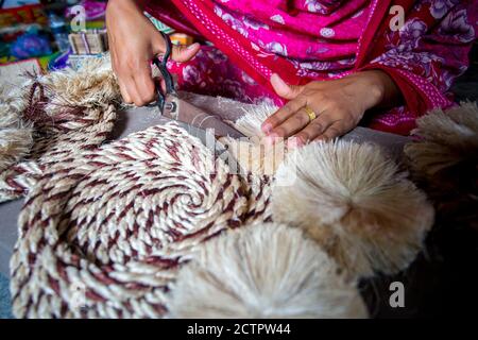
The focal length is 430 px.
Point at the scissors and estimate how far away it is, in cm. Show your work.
Pixel: (182, 105)
Endpoints: (152, 61), (234, 137)
Size in pixels = sqrt((234 - 152)^2 + (137 - 61)^2) = 112 px
Real size: about 14.5 cm
Distance = focal length * real size / size in pixels = 430 * 14.5 / 112 = 55.7 cm
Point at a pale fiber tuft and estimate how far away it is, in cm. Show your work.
Pixel: (263, 278)
Endpoints: (178, 276), (353, 285)
Size in pixels = sqrt((353 - 178)^2 + (285 - 276)^2) = 175 px
Real size: about 14.0 cm
Distance = focal length * real size / size in pixels = 430 * 14.0 / 175 = 34.4 cm
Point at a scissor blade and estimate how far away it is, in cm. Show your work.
Pixel: (198, 118)
Endpoints: (166, 103), (243, 136)
Size in pixels = sqrt((243 - 166)^2 + (136 - 103)^2) = 84 px
Real size: about 10.8 cm
Distance = focal length * real size / size in pixels = 430 * 10.8 / 84 = 55.3 cm
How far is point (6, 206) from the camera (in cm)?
49.6
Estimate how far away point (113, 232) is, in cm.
45.8
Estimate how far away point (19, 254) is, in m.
0.394
